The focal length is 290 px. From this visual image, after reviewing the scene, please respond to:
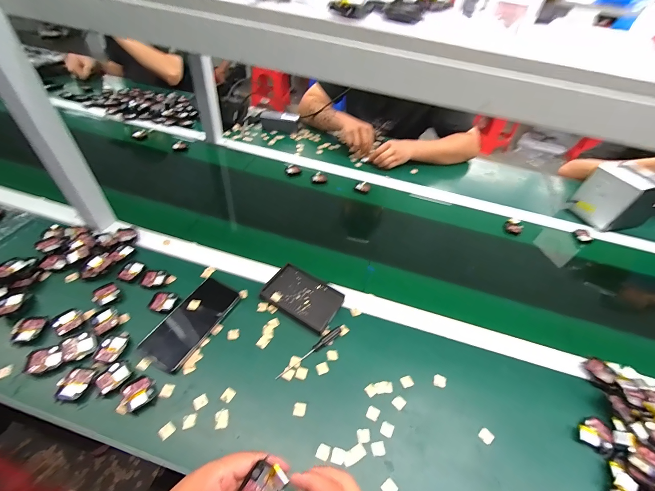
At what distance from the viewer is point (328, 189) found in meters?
0.845

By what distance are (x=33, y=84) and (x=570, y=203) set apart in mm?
1302

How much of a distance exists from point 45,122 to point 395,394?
689mm

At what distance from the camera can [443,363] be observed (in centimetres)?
48.7

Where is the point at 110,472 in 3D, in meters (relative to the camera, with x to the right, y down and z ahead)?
(-0.671, 0.702, 0.888)

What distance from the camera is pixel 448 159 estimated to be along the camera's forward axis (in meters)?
0.983

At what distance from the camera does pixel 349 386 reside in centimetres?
45.0

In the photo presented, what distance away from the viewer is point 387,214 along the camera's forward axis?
4.025 feet

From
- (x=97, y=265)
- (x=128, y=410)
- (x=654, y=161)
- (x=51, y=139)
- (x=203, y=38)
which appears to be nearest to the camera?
(x=128, y=410)

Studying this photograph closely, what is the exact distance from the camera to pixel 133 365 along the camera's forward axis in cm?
43.8

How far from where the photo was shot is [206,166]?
3.216 feet

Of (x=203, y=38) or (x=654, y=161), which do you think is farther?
(x=203, y=38)

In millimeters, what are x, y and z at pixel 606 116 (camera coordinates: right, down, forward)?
(982, -452, 1013)

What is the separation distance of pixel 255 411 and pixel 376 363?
200 mm

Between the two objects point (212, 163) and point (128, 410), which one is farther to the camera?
point (212, 163)

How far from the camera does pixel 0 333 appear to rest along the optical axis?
444 mm

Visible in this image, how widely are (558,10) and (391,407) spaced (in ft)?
2.232

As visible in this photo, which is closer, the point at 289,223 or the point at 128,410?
the point at 128,410

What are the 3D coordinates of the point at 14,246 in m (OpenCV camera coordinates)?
(-0.590, 0.001, 0.542)

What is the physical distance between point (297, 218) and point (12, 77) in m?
0.769

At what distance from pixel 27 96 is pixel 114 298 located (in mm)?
329

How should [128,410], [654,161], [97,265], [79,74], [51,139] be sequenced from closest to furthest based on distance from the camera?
[128,410], [51,139], [97,265], [654,161], [79,74]

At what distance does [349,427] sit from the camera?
41.2cm
